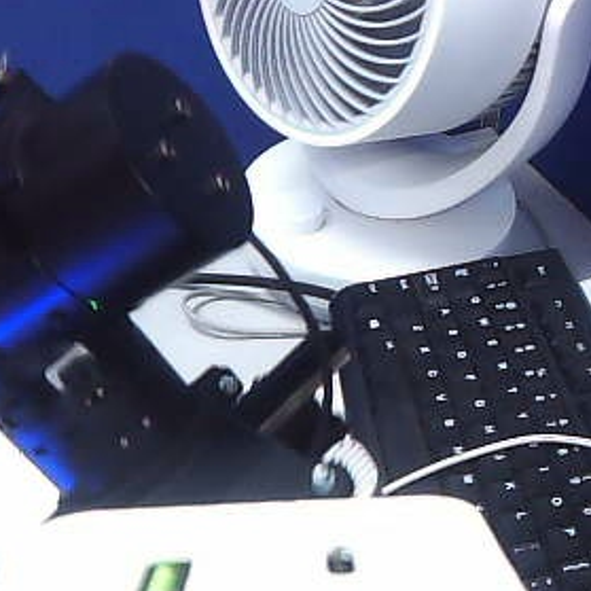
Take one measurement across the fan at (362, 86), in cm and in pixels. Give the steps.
True size: about 21.4 cm
Edge pixels: (236, 86), (581, 86)
Size in pixels = 581 - 236 = 345 px
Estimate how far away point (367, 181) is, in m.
0.669
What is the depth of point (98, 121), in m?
0.253
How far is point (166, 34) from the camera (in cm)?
70.2
